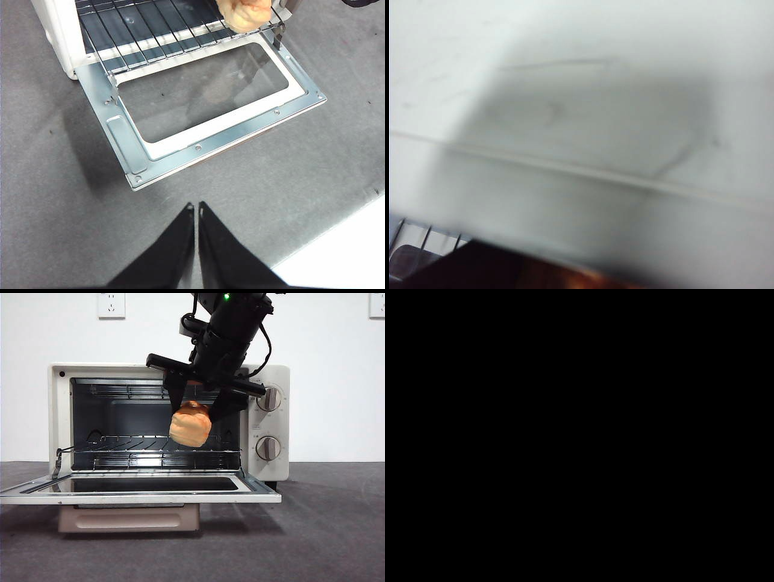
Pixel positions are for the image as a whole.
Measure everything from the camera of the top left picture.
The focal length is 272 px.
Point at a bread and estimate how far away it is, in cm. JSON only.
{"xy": [244, 12], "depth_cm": 30.9}
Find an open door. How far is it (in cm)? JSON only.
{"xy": [198, 147], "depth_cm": 31.1}
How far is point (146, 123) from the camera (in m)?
0.355
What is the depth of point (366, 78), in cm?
48.4
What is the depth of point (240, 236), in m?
0.319
